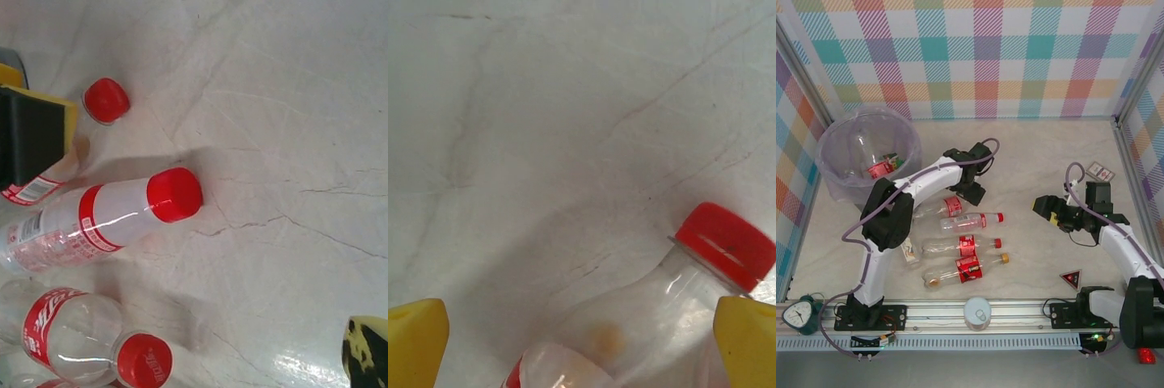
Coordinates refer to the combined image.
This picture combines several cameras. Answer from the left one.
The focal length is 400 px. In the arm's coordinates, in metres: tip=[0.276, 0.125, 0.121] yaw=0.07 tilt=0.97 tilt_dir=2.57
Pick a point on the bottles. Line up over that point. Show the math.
Bottles: at (85, 333)
Where the gripper would land: (373, 281)
Error right in the picture: about -0.170 m
Error up in the picture: about -0.051 m
Picture right, in the arm's axes = (cos(yaw), sin(yaw)) = (cos(0.07), sin(0.07)) = (0.998, 0.070)
Picture up, in the arm's axes = (-sin(yaw), cos(yaw)) = (-0.070, 0.998)
Move = error right * picture right + error up * picture up = -0.170 * (0.998, 0.070) + (-0.051) * (-0.070, 0.998) = (-0.166, -0.063) m
Target = tip + move = (0.276, 0.125) + (-0.166, -0.063) = (0.110, 0.062) m
Distance to move = sqrt((-0.166)^2 + (-0.063)^2) = 0.178 m
Lined up before the move (within 0.02 m)? 0.178 >= 0.02, so no
